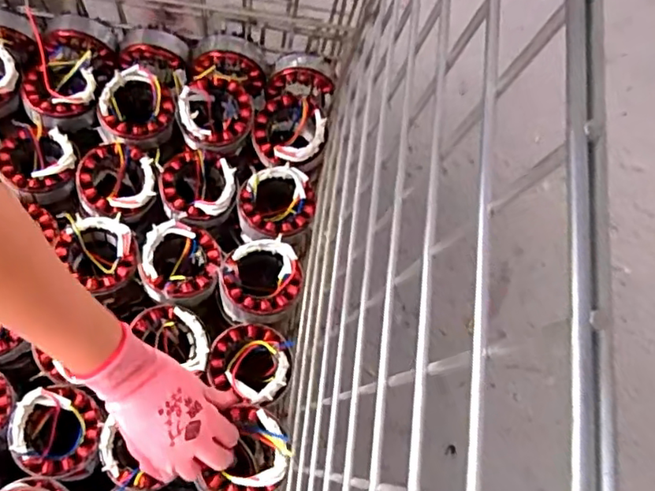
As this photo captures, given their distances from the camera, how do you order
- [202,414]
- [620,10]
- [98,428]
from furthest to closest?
[620,10], [98,428], [202,414]

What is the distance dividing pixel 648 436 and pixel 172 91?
0.909 meters

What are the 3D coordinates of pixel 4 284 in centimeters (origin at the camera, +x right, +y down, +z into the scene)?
(-20.5, 2.5, 33.9)

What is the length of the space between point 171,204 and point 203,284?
97 mm

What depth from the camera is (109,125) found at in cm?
62.3

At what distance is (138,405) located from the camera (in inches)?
17.17

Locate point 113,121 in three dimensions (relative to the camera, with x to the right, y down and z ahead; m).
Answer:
(-0.242, -0.137, 0.625)

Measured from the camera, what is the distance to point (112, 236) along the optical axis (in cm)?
59.7

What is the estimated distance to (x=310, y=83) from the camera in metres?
0.677

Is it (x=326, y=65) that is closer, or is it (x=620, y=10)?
(x=326, y=65)

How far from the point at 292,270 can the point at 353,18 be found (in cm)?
28.8

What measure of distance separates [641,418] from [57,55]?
40.17 inches

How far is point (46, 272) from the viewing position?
369mm

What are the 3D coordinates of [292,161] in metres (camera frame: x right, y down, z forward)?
(-0.043, -0.091, 0.643)

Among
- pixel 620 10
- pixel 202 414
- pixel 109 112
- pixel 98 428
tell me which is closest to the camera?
pixel 202 414

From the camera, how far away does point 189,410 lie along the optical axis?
17.59 inches

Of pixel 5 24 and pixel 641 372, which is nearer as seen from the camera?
pixel 5 24

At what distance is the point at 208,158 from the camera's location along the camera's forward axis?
25.42 inches

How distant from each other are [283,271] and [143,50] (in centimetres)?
30.4

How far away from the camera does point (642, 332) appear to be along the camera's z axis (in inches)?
41.53

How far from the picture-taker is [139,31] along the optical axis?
66.6 cm

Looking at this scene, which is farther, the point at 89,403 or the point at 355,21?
the point at 355,21

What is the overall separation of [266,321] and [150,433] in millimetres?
189
